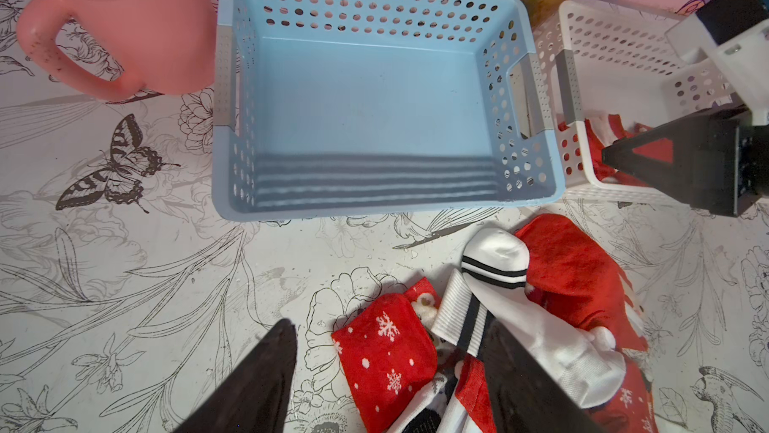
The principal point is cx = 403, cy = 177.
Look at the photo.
Operator: From the gripper camera's point of view, where exactly is the red snowflake sock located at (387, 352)? Please answer with x, y, z in centimeters using the axes x right, y down, z forward.
Robot: (-0.4, 14.5, 24.9)
